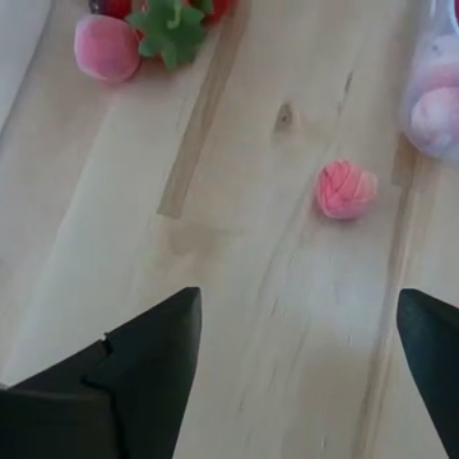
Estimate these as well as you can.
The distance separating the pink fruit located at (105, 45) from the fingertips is 16.8 cm.
